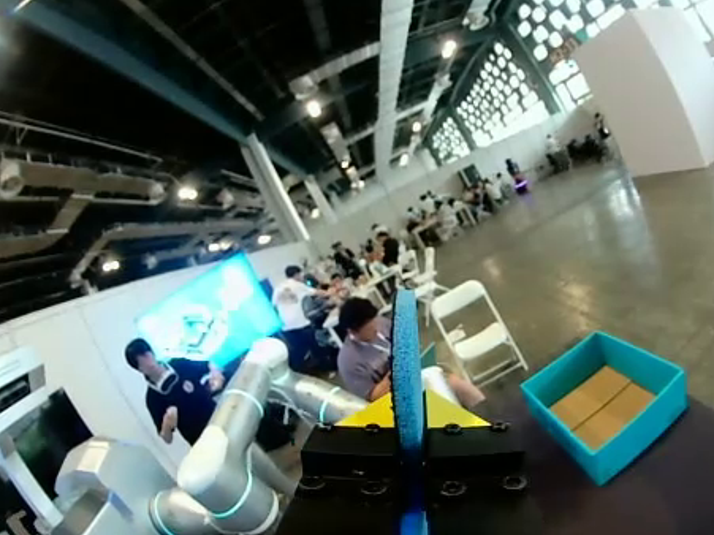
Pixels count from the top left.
Estimate how far from the lens the spot at pixel [592, 466] is. (in meters) Answer in a sentence. I'd estimate 0.47 m.
Can you see whether the spot at pixel [151, 162] or the spot at pixel [439, 48] is farther from the camera? Answer in a sentence. The spot at pixel [439, 48] is the farther one.
What depth does the camera see the spot at pixel [689, 358] at in meters? Tell me briefly. 1.15 m from the camera.
What depth does the camera see the spot at pixel [393, 219] at in meters? Tell me briefly. About 8.02 m.
Is the spot at pixel [540, 27] farther from the camera than the spot at pixel [482, 405], or is it the other way around? Answer in a sentence. That's the spot at pixel [540, 27].
how far is the spot at pixel [592, 466] from the spot at pixel [482, 405] in real life
(in meters) Tell me briefly. Best guess: 0.58 m.
